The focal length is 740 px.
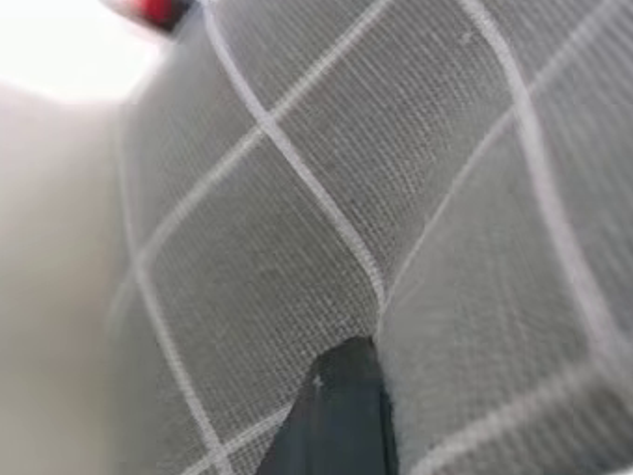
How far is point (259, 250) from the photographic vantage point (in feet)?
0.38

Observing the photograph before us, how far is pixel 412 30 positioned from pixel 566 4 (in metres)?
0.03

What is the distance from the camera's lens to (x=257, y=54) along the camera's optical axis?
0.431 feet

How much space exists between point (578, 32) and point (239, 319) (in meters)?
0.06

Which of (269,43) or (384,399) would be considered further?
(269,43)

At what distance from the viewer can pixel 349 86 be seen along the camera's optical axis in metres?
0.12

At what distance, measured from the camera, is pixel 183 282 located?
0.413ft

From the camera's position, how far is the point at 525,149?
0.07m

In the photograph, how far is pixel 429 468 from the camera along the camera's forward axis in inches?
2.40

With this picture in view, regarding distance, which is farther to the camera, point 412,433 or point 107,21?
point 107,21

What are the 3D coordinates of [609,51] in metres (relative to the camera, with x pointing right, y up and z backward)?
(0.028, 0.018, -0.072)

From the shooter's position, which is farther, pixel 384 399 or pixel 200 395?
pixel 200 395

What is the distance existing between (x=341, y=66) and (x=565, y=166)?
0.188ft

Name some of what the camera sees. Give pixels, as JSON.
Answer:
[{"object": "plaid fabric", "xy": [447, 202]}]

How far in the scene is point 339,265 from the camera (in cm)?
10.3

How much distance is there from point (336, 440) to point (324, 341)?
0.120 ft

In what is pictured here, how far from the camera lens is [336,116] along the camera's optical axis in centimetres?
11.5

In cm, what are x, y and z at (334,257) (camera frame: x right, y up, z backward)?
(0.3, -0.3, -10.5)
